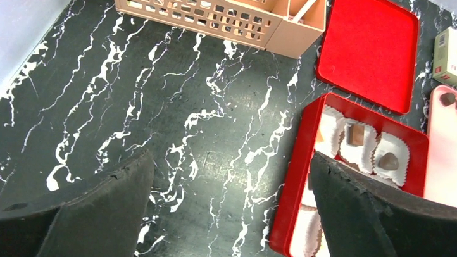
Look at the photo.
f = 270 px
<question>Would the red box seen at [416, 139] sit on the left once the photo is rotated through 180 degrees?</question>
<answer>yes</answer>
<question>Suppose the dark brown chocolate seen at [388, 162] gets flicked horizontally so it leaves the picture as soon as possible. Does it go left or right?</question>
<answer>right</answer>
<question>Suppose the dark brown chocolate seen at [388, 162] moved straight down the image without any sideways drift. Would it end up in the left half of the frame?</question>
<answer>no</answer>
